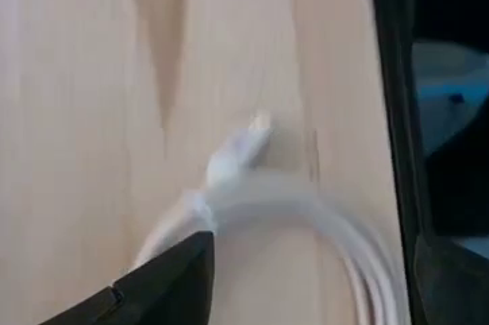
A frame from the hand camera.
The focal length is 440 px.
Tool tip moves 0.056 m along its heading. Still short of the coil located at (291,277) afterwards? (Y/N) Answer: Y
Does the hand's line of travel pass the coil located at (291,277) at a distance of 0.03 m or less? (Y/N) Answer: N
